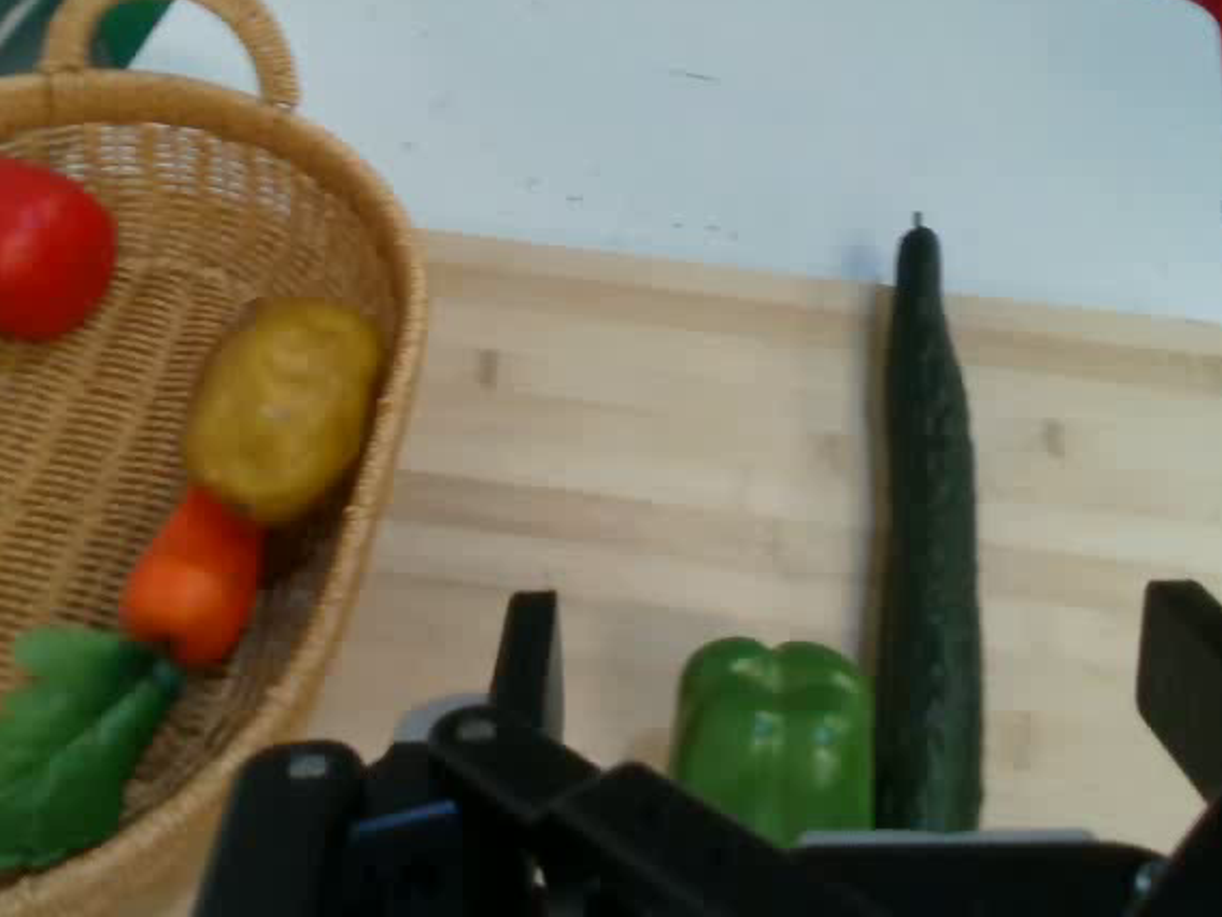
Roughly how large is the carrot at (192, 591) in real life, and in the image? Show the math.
True size ≈ 4.8 cm
Endpoints: (164, 644), (234, 516)
Apparent size = √((234 − 164)² + (644 − 516)²) = 146 px
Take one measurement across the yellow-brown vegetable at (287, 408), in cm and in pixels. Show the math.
True size ≈ 5.8 cm
Endpoints: (203, 376), (362, 436)
Apparent size = √((362 − 203)² + (436 − 376)²) = 170 px
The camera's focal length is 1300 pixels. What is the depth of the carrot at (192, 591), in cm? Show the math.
Depth = focal length × true size / apparent size = 1300 × 4.8 / 146 = 42.7 cm
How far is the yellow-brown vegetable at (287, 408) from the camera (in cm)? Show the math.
Depth = focal length × true size / apparent size = 1300 × 5.8 / 170 = 44.4 cm
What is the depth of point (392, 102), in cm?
67.9
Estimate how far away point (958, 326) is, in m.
0.60
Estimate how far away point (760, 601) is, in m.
0.51
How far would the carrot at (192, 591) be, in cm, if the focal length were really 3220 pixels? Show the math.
Depth = focal length × true size / apparent size = 3220 × 4.8 / 146 = 105.9 cm
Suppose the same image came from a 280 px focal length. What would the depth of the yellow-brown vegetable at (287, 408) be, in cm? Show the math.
Depth = focal length × true size / apparent size = 280 × 5.8 / 170 = 9.6 cm
